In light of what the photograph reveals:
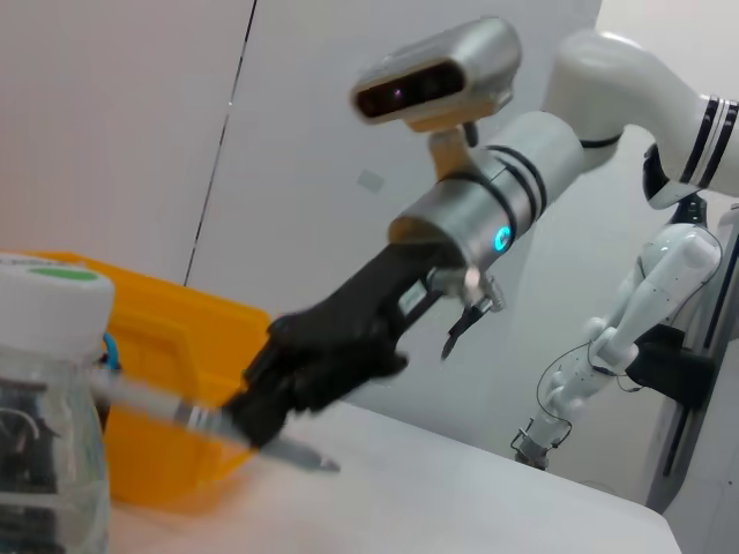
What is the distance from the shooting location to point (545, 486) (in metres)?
0.708

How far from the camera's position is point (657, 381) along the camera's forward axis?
6.185 ft

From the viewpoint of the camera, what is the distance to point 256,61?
837 mm

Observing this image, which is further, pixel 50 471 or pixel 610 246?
pixel 610 246

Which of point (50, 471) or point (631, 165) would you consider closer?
point (50, 471)

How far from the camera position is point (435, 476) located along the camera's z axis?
64.9cm

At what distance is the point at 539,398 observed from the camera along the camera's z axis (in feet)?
6.698

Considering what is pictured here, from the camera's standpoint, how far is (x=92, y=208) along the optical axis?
837mm

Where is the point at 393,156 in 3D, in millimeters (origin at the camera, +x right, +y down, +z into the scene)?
(37, -145, 821)

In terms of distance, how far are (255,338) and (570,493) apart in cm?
37.2

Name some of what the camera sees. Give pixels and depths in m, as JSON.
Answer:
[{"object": "yellow bin", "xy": [174, 347], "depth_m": 0.425}]

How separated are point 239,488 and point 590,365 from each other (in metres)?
1.499

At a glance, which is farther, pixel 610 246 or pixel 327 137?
pixel 610 246

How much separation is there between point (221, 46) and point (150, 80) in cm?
8.9

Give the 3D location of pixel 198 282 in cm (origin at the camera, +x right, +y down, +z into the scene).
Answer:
(-20.0, 0.3, 86.2)

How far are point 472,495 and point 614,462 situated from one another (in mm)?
1864

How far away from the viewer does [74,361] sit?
0.582ft

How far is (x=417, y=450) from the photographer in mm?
710
